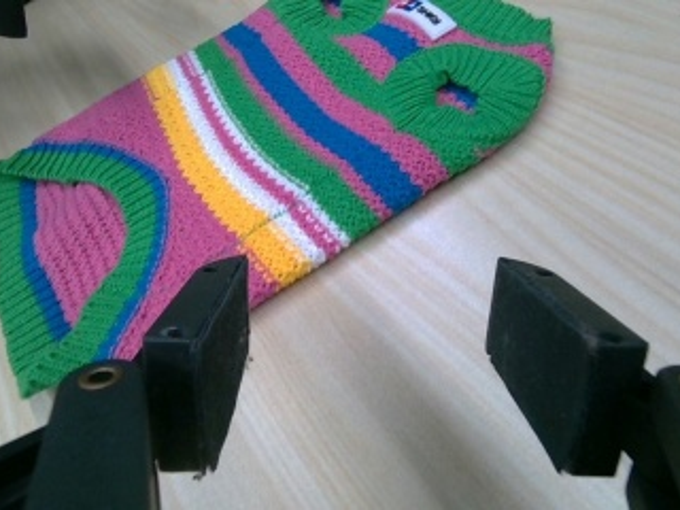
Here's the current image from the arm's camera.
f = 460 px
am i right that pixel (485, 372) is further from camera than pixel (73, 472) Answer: Yep
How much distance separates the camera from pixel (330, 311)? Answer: About 17.0cm.
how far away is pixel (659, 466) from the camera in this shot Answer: The camera is 6.2cm from pixel (659, 466).
